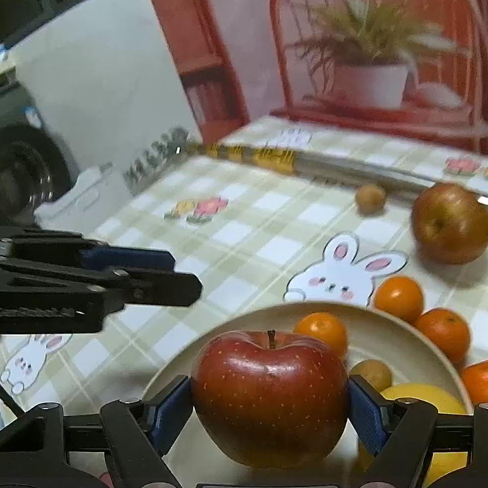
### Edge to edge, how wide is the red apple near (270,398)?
Approx. 2.0 inches

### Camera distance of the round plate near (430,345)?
Approx. 7.7 inches

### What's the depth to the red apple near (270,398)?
Approx. 4.3 inches

